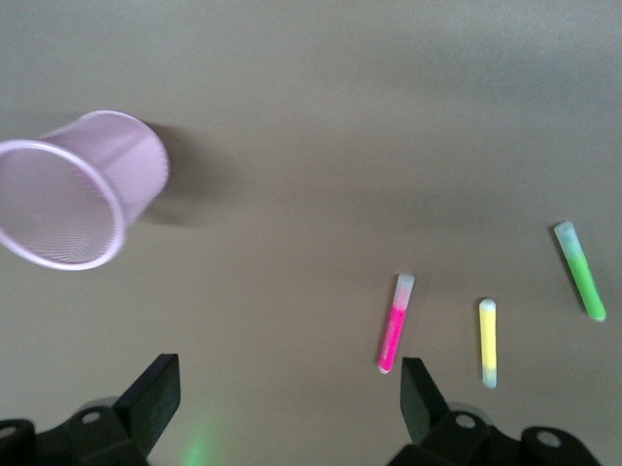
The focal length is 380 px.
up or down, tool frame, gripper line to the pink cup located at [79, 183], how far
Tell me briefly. Nudge it 3.7 inches up.
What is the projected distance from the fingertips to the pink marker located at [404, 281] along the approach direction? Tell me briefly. 8.3 inches in the pointing direction.
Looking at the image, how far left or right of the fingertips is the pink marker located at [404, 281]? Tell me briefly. I'd say 4.0 inches right.
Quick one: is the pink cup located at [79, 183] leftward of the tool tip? Yes
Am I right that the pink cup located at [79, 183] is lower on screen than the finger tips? No.
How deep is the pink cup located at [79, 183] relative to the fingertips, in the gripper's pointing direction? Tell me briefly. Roughly 6.2 inches ahead of the tips.
